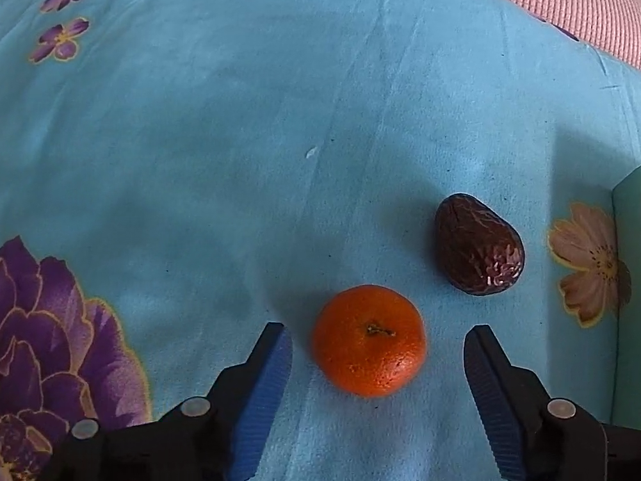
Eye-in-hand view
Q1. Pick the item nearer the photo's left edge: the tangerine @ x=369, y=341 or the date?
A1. The tangerine.

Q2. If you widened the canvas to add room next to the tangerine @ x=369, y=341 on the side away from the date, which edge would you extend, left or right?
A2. Left.

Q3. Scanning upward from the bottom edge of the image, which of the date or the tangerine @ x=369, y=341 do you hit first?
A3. The tangerine.

